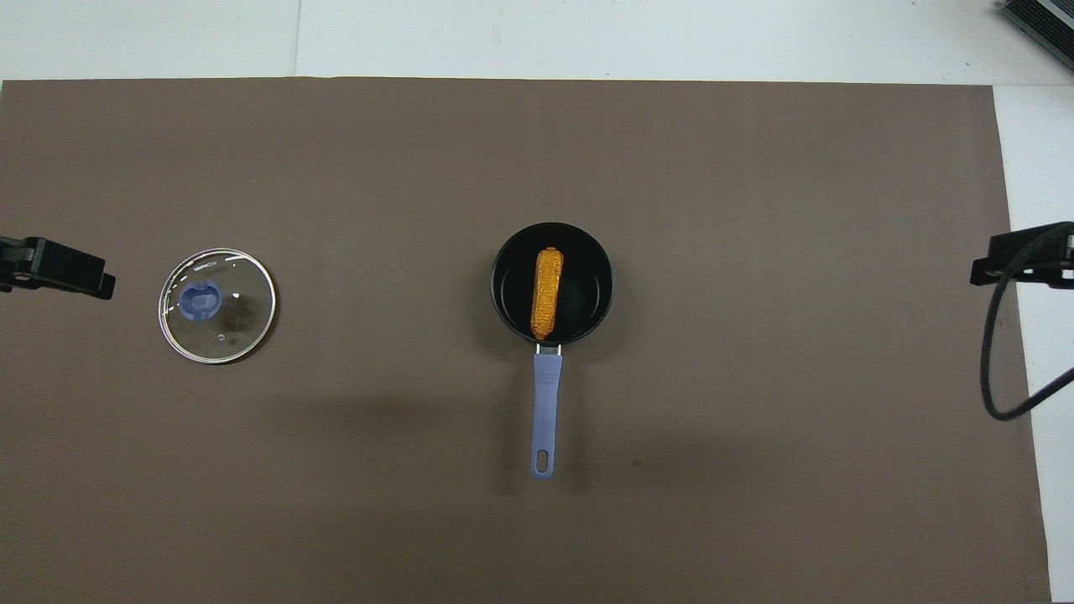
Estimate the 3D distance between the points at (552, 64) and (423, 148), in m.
0.253
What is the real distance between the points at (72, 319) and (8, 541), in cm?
32.2
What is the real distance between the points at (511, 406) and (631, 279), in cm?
26.6
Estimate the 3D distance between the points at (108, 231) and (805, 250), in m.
1.081
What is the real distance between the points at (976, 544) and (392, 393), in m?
0.885
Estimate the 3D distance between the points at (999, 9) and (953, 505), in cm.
81.1
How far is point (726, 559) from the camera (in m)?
0.830
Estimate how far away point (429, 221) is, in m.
0.895
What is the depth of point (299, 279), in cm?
87.8
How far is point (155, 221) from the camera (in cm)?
88.9
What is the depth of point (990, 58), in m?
0.946
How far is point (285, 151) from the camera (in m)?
0.905
